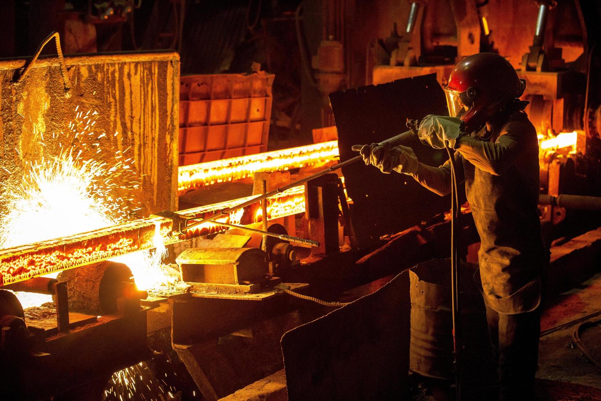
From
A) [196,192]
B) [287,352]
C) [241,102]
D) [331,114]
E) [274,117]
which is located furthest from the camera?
[274,117]

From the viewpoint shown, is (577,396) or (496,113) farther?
(577,396)

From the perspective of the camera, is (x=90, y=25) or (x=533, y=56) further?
(x=90, y=25)

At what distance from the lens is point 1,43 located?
8.28 m

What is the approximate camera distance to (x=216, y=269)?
370cm

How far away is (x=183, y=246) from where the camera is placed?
4.32m

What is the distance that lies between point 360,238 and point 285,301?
763mm

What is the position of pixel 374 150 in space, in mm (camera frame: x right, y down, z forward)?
(358, -243, 3273)

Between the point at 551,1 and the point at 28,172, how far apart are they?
5236 mm

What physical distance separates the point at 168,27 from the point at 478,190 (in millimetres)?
11243

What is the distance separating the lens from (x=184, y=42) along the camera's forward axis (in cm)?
1399

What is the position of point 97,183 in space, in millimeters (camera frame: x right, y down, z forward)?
(-1155, -99, 3836)

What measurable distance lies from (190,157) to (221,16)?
7.96 metres

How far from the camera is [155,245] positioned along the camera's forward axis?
3.58 meters

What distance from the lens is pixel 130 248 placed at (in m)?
3.45

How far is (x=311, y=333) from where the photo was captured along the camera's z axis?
3109 mm

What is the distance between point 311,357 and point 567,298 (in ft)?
11.6

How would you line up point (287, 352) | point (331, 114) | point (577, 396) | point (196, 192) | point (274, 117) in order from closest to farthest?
point (287, 352), point (577, 396), point (196, 192), point (331, 114), point (274, 117)

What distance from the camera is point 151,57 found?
3.95 metres

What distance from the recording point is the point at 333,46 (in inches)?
328

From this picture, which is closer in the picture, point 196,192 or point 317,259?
point 317,259

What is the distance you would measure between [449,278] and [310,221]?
973 millimetres

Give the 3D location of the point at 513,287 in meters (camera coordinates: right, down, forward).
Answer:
(1.02, 0.42, 3.25)
